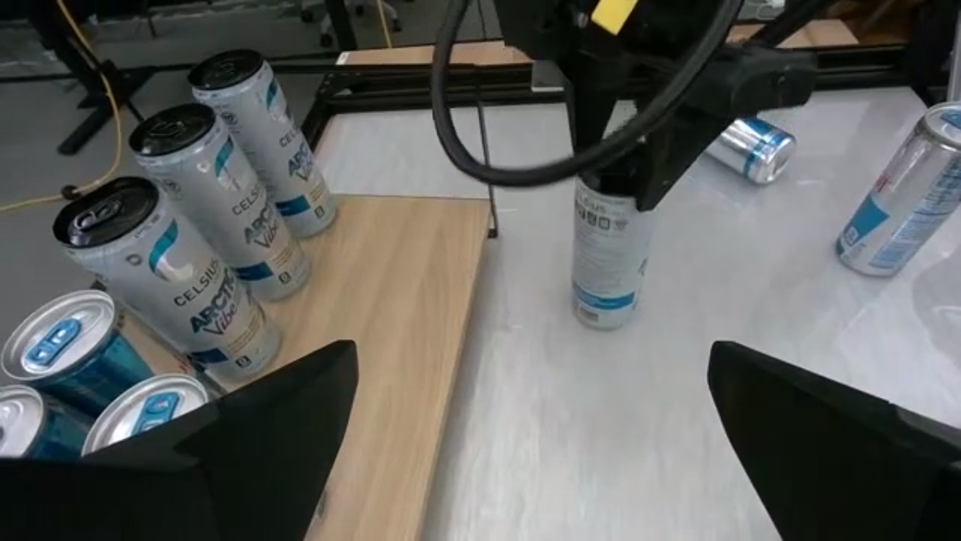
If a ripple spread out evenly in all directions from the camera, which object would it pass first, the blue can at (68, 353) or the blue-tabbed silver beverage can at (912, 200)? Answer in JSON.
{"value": "the blue can"}
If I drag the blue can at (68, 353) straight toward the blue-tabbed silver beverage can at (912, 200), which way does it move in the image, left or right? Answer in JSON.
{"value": "right"}
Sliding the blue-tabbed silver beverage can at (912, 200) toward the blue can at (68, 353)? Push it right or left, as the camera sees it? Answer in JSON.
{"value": "left"}
